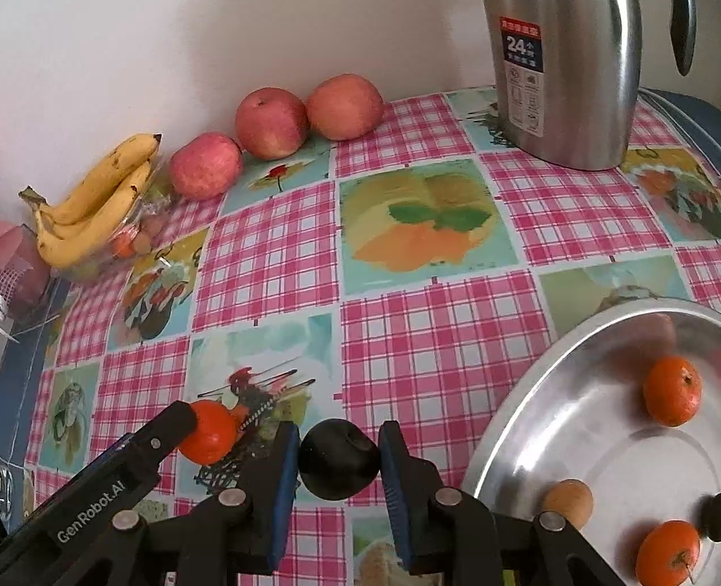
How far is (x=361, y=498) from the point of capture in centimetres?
15.6

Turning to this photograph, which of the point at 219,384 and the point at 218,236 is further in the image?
the point at 218,236

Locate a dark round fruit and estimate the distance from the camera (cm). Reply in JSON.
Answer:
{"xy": [339, 472], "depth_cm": 10.0}

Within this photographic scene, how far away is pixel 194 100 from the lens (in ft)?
1.060

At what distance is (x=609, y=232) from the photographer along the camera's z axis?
194 millimetres

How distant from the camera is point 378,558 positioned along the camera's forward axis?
136 millimetres

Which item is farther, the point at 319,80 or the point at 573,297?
the point at 319,80

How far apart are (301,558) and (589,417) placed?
0.554 feet

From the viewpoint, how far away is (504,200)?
0.230m

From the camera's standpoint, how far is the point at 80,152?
32.9 cm

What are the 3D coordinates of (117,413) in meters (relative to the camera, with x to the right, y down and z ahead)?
(-0.206, 0.096, 0.231)

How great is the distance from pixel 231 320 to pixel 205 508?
189 mm

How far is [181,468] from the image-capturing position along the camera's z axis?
0.624ft

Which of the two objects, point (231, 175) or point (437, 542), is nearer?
point (437, 542)

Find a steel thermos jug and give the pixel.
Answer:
[565,52]

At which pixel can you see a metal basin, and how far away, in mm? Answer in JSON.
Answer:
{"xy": [514, 406], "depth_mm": 132}

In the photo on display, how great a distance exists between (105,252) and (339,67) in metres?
0.325

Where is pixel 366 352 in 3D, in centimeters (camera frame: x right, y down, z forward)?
(0.4, 3.4, 20.0)

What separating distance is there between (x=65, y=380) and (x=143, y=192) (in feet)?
0.742

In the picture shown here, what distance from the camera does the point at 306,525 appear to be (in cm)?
15.4
